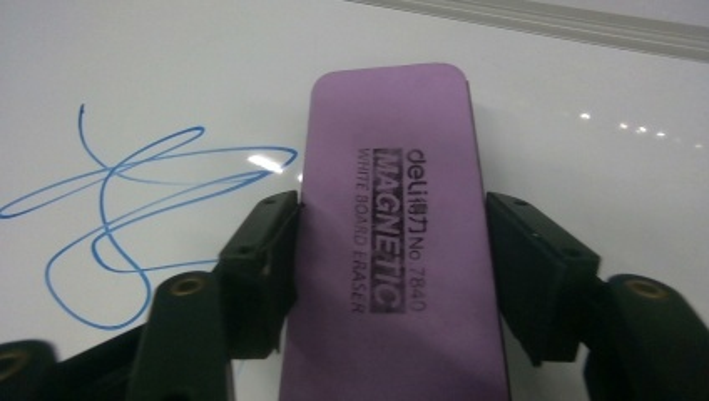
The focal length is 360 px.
the purple whiteboard eraser at (x=402, y=251) distance from the spot at pixel (x=479, y=84): 96 mm.
real distance the spot at pixel (x=111, y=25) to the spot at pixel (x=288, y=241): 195 mm.
farther from lens, the purple whiteboard eraser at (x=402, y=251) or the spot at pixel (x=256, y=54): The spot at pixel (x=256, y=54).
